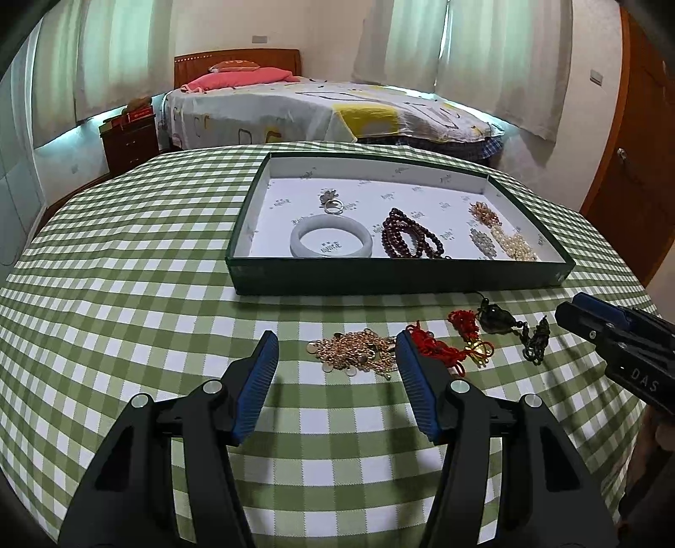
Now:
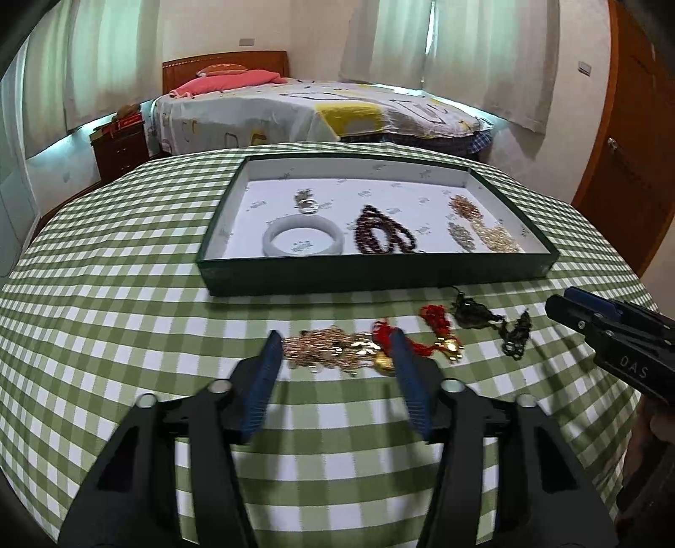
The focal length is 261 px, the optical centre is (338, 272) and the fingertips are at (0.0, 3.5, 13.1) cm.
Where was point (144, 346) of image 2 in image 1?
[165, 345]
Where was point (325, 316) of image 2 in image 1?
[358, 319]
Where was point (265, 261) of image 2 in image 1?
[297, 262]
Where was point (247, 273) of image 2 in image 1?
[275, 273]
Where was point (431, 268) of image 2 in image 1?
[456, 273]
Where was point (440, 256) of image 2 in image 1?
[465, 262]
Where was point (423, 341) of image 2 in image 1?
[454, 345]
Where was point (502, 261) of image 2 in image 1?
[521, 269]
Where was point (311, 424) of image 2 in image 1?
[347, 428]
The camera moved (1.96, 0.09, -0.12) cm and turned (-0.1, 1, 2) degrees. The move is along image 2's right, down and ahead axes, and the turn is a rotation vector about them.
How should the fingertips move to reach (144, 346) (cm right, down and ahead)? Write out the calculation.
Match in image 1: (165, 345)
Lens distortion: too large to triangulate
Depth ~ 13.6 cm
Right of the camera ~ -13.1 cm
Down from the camera ~ 5.0 cm
From the fingertips = (right, down, depth) - fingertips = (-13.1, 5.0, 13.6) - (0.0, 3.5, 13.1) = (-13.1, 1.5, 0.5) cm
If I closed now, would that point be between the fingertips? no
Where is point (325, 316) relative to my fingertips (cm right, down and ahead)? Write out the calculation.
Match in image 1: (358, 319)
Lens distortion: small
Corrected for the turn = (358, 319) rotated by (0.1, -1, -2) degrees = (355, 318)
Disparity in x = 355 - 325 = 30 px
Pixels from centre = 355 - 338 = 17 px
Depth = (focal length * move right - pixels from centre * move ahead) / disparity = (261 * 1.96 - 17 * (-0.12)) / 30 = (511.56 - (-2.04)) / 30 = 513.6 / 30 = 17.1 cm
Right of the camera = (x - centre x) * depth / focal length = (325 - 338) * 17.1 / 261 = -0.9 cm
Down from the camera = (y - centre y) * depth / focal length = (316 - 272) * 17.1 / 261 = 2.9 cm
From the fingertips = (right, down, depth) - fingertips = (-0.9, 2.9, 17.1) - (0.0, 3.5, 13.1) = (-0.9, -0.6, 4.0) cm
If I closed now, would that point be between the fingertips? no
